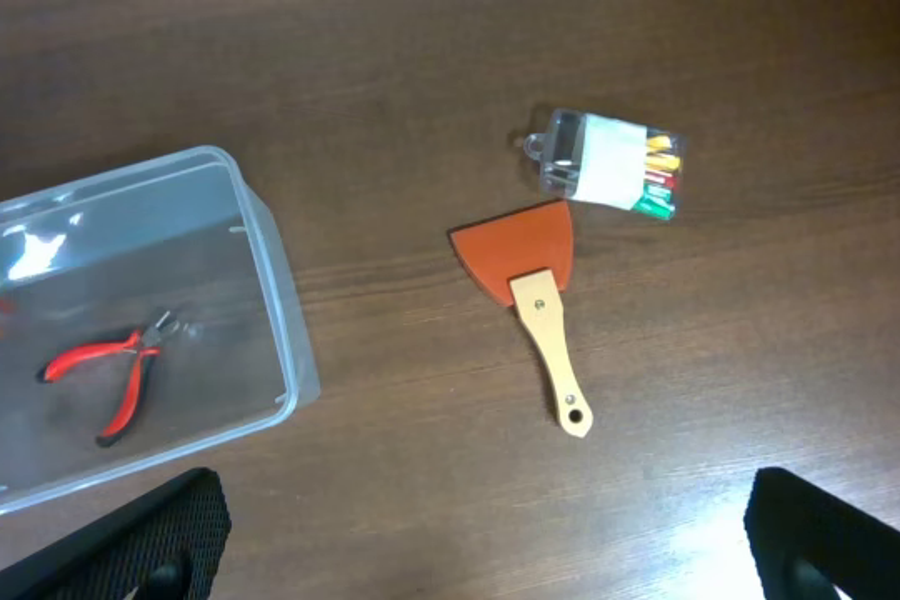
Does the orange scraper have to shift right to be in line with the gripper, which stays put?
Answer: no
State whether the container at (144, 240) appears to the left or right of the gripper in the photo.
Answer: left
Does a forward translation of 16 centimeters carry the gripper's fingertips past the point level with the container at (144, 240)?
Answer: no
